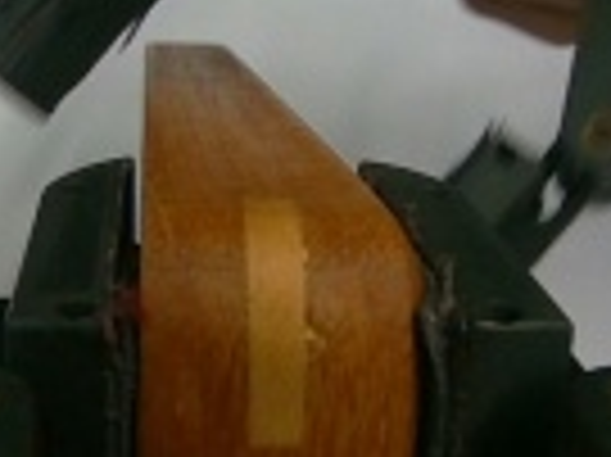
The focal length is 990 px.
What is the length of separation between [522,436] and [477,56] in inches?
11.69

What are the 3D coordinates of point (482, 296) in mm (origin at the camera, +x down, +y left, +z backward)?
(5, -14, -81)

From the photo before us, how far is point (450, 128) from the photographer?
34.2cm

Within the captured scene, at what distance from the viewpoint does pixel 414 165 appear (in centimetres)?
33.2

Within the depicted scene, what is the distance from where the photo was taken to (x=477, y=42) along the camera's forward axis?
0.37m

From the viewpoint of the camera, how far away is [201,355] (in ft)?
0.24

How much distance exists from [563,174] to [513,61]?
230 millimetres

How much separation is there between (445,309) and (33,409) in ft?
0.11

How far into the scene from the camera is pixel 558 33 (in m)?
0.22

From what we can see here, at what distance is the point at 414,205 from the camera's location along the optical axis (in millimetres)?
98

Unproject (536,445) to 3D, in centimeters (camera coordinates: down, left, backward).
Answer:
(1.7, -1.7, -8.0)

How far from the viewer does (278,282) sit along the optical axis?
7.6cm

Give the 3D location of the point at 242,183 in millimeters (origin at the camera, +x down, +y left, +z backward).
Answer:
(-4, 6, -89)

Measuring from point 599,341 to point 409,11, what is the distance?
0.465 ft

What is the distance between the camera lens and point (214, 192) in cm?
8.7

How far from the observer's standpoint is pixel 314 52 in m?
0.36
